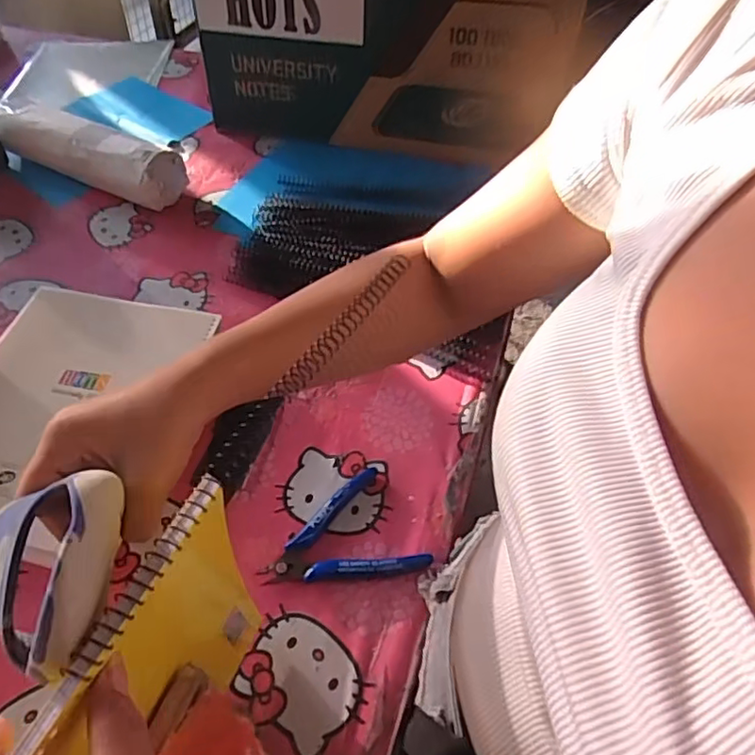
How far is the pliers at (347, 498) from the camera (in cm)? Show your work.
Opposite edges: (272, 566), (431, 566)
Actual span parallel to the image plane ~ 11.8 cm
Span in the image = 431 - 272 = 159 px
Focal length ~ 610 px
Depth = focal length * actual span / span in the image = 610 * 11.8 / 159 = 45.3 cm
